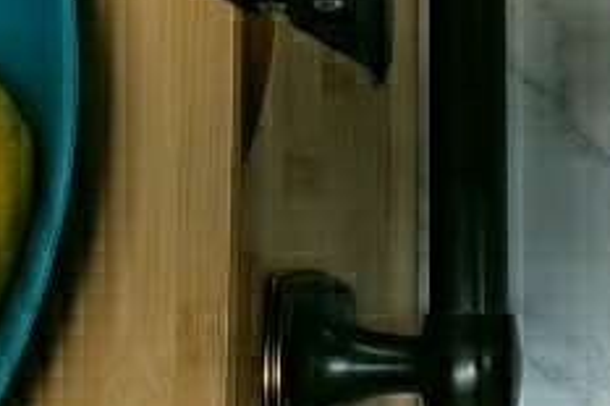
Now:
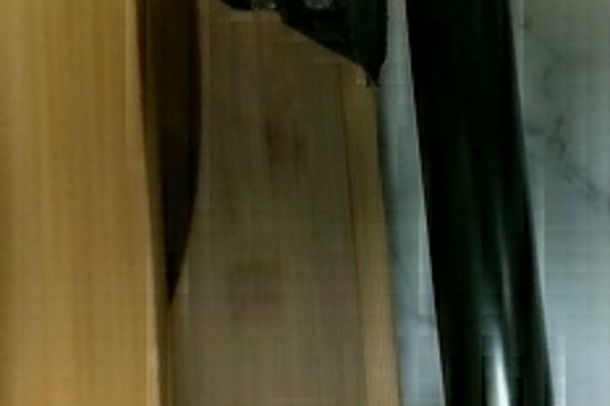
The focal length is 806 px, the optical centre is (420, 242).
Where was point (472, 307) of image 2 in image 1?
[453, 191]
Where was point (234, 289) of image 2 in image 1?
[289, 168]
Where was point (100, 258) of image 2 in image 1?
[201, 123]
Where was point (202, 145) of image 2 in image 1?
[275, 63]
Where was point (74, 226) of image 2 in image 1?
[186, 102]
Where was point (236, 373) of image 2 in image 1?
[285, 225]
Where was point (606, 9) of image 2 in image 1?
out of view
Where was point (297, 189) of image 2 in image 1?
[344, 112]
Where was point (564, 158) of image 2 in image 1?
[565, 114]
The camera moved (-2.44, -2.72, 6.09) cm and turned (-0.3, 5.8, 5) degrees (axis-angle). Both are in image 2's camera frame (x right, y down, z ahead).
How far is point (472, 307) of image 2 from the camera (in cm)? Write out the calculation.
Same point in image 1: (453, 191)
Lens distortion: small
Corrected for the turn = (453, 191) rotated by (0.3, -5.8, -5) degrees = (367, 188)
Parallax in y = 188 - 307 = -119 px
Pixels from centre = 188 - 242 = -54 px
Depth = (focal length * move down - pixels from centre * move ahead) / parallax = (806 * (-2.72) - (-54) * 6.09) / (-119) = (-2192.32 - (-328.86)) / (-119) = -1863.46 / (-119) = 15.7 cm
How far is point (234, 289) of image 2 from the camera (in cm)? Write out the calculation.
Same point in image 1: (289, 168)
Lens distortion: small
Corrected for the turn = (289, 168) rotated by (0.3, -5.8, -5) degrees = (197, 178)
Parallax in y = 178 - 289 = -111 px
Pixels from centre = 178 - 242 = -64 px
Depth = (focal length * move down - pixels from centre * move ahead) / parallax = (806 * (-2.72) - (-64) * 6.09) / (-111) = (-2192.32 - (-389.76)) / (-111) = -1802.56 / (-111) = 16.2 cm
